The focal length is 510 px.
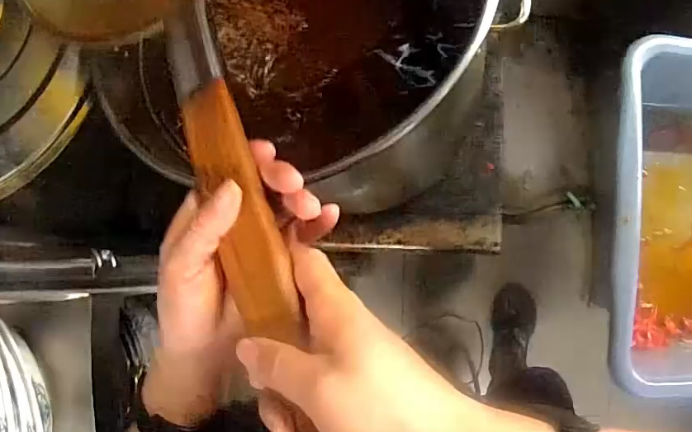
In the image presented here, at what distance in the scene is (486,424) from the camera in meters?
0.210

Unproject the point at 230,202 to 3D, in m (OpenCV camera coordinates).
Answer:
(-0.061, -0.007, 0.263)

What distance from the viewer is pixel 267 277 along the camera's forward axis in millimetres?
254

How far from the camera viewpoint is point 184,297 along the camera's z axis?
0.278m

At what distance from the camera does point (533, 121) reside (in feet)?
4.251

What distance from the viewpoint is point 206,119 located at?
0.296m

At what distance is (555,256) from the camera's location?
135.6 cm

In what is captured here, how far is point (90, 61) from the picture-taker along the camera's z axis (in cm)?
58.4

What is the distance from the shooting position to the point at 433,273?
1.369 m

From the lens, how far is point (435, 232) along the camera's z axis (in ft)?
3.108
